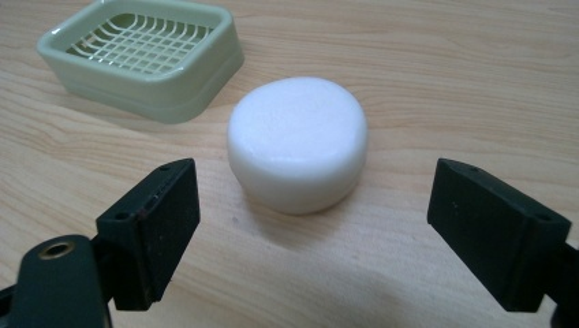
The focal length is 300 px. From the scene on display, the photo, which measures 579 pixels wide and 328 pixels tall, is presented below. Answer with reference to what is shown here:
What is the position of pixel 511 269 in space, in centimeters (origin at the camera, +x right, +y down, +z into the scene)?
(5.0, 2.4, 6.6)

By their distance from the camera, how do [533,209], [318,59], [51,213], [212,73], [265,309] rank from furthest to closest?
[318,59]
[212,73]
[51,213]
[265,309]
[533,209]

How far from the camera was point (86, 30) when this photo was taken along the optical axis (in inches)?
8.61

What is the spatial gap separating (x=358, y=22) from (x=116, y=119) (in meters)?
0.20

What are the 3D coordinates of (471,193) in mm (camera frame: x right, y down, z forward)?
(48, 8, 78)

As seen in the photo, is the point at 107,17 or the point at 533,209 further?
the point at 107,17

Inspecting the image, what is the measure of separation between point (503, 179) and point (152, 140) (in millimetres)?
194

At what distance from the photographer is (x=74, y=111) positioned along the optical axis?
20.1 centimetres

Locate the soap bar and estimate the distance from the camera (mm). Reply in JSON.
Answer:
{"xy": [297, 142], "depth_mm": 125}

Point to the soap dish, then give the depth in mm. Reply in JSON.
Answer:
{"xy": [144, 58], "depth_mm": 205}

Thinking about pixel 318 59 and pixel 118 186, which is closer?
pixel 118 186

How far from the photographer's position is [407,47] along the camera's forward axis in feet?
0.71

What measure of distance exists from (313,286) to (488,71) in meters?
0.18

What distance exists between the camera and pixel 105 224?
6.2 centimetres

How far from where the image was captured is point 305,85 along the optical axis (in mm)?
144

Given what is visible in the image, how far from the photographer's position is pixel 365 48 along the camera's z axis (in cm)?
21.9

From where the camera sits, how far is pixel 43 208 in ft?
0.51

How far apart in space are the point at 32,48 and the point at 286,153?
10.91 inches

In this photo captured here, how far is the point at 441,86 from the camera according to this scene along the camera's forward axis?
0.19m
